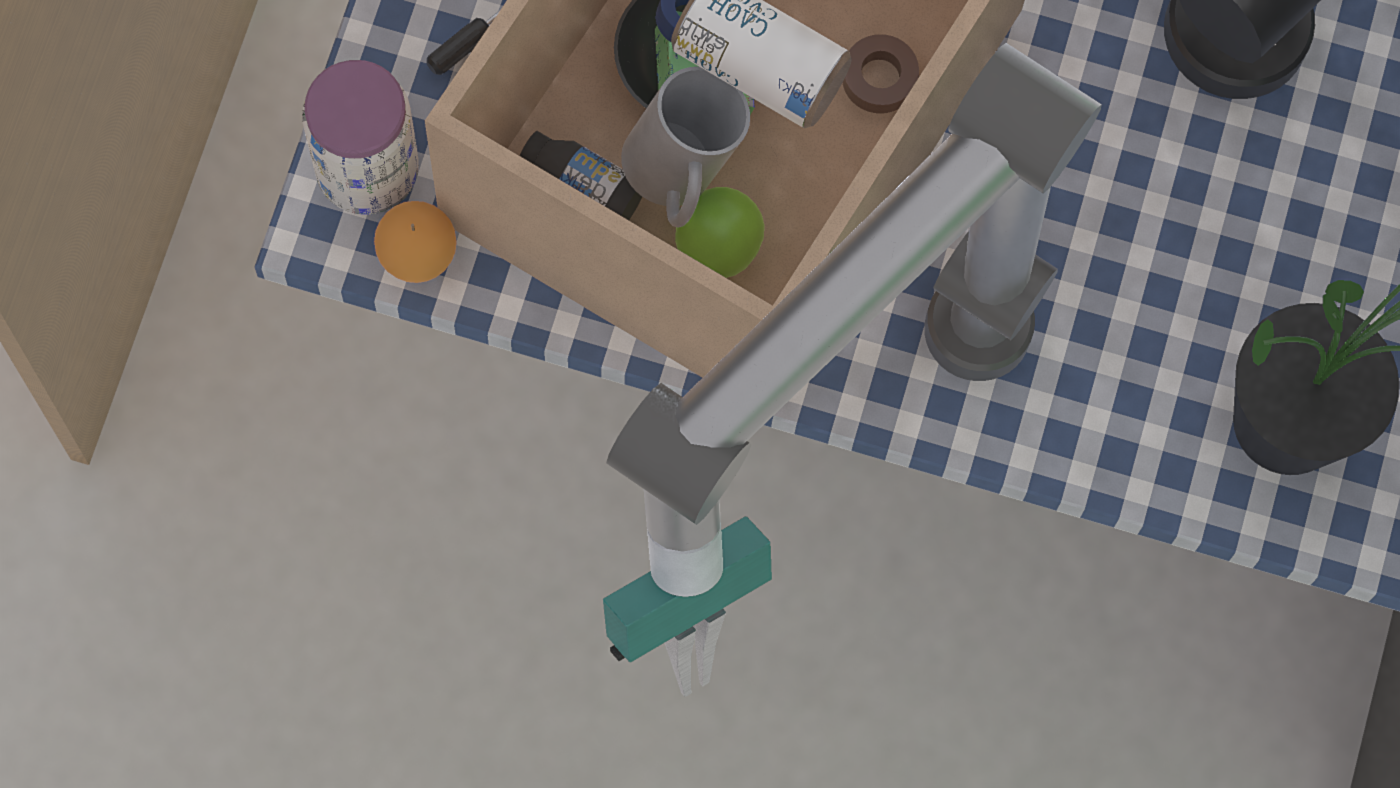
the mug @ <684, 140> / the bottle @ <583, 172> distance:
8 centimeters.
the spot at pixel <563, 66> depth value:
264 centimeters.
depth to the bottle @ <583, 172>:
257 centimeters.
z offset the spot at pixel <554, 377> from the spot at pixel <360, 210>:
87 centimeters.
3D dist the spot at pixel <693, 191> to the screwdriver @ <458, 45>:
28 centimeters.
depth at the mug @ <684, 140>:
256 centimeters.
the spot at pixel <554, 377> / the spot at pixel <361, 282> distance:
89 centimeters.
